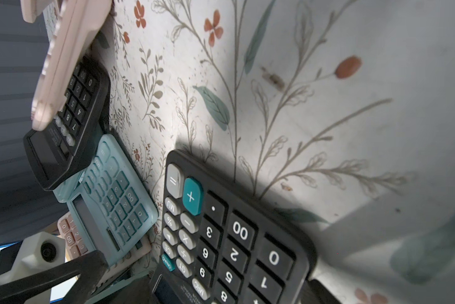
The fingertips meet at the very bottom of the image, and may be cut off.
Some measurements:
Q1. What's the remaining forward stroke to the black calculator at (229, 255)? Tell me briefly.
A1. 30 millimetres.

